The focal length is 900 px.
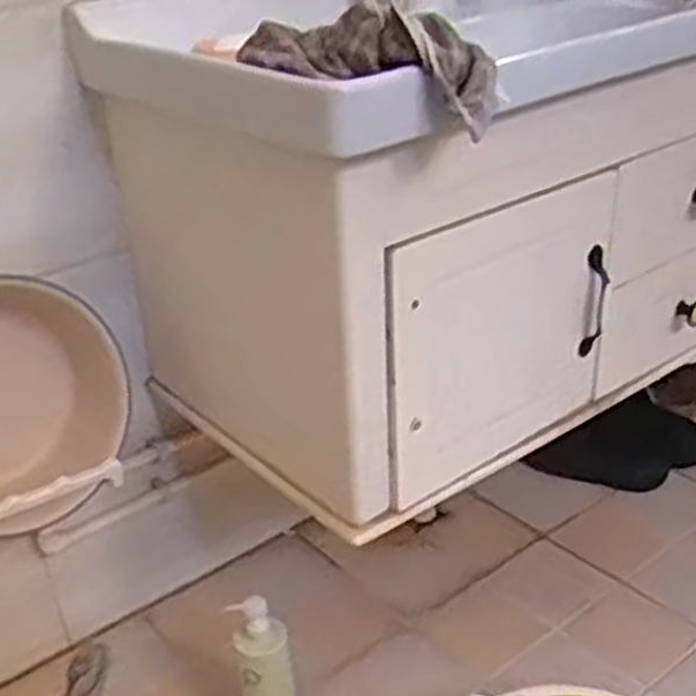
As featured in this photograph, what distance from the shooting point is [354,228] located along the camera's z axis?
80.7 cm

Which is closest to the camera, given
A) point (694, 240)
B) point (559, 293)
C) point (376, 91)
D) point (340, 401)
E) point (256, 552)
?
point (376, 91)

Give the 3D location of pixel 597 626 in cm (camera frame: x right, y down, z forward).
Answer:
(36.9, 41.3, 133.3)

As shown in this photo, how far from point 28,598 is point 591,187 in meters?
0.93

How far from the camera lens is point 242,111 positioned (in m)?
0.79

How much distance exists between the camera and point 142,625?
1.36m

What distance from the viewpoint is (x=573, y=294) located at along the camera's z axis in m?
1.08

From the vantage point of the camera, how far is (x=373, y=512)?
96.2 cm

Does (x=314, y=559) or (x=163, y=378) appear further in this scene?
(x=314, y=559)

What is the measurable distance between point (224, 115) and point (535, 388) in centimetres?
49.7

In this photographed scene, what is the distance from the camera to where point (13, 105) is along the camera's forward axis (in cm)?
100.4

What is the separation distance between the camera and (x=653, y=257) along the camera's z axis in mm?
1143

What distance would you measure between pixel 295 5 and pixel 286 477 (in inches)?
24.21

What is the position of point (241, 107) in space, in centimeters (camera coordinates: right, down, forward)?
(-9.3, -20.7, 79.2)

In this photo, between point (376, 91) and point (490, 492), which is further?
point (490, 492)

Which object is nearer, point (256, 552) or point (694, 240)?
point (694, 240)

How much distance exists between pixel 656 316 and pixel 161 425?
2.276 ft

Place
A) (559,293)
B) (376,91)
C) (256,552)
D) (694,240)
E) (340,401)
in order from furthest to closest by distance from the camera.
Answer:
(256,552) → (694,240) → (559,293) → (340,401) → (376,91)

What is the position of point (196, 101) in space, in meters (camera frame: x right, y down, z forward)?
(-0.139, -0.224, 0.834)

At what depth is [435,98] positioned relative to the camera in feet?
2.55

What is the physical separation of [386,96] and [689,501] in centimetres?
108.1

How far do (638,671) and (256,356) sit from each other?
0.72 metres

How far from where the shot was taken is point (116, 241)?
110.1 cm
